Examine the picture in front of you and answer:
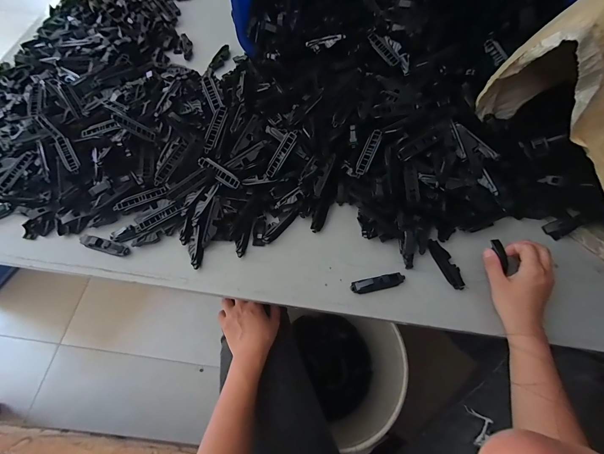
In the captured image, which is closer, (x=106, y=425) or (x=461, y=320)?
(x=461, y=320)

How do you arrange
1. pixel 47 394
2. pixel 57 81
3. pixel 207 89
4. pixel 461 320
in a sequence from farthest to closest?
pixel 47 394 > pixel 57 81 > pixel 207 89 > pixel 461 320

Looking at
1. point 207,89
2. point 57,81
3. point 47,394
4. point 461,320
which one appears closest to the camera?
point 461,320

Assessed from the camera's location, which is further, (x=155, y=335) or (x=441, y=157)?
(x=155, y=335)

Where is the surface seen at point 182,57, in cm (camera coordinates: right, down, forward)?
(-26.1, -37.1, 65.6)

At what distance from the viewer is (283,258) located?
0.455 metres

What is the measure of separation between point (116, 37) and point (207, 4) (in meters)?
0.276

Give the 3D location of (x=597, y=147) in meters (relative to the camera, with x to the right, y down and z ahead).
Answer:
(0.402, -0.109, 0.408)

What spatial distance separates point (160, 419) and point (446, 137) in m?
1.130

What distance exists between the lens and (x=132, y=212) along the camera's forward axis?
49.4 centimetres

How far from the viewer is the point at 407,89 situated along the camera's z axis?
0.495m

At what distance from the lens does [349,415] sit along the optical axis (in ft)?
2.465

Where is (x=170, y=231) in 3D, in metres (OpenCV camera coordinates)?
(-0.210, 0.008, 0.478)

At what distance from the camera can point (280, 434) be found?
0.455 m

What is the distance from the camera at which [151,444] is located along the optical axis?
0.585 metres

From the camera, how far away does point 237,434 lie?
37.7cm

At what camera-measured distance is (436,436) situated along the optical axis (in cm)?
45.5

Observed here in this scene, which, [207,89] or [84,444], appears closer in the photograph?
[207,89]

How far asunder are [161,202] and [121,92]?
208 millimetres

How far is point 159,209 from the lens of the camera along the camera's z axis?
47.5 cm

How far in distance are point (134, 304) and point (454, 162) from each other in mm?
987

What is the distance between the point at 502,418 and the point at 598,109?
42.6cm

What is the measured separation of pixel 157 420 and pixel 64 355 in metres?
0.345
